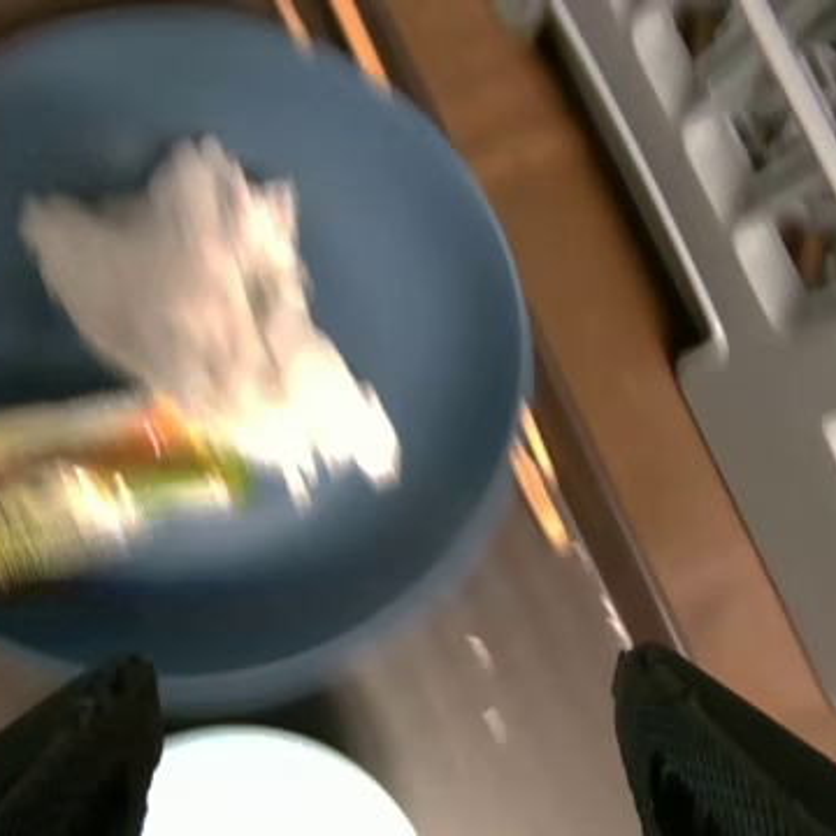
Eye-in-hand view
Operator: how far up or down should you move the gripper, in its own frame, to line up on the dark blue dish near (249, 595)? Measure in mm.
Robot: 87mm down
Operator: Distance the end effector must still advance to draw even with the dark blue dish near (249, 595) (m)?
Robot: 0.124m
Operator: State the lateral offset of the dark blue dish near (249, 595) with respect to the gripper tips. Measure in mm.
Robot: 43mm to the left
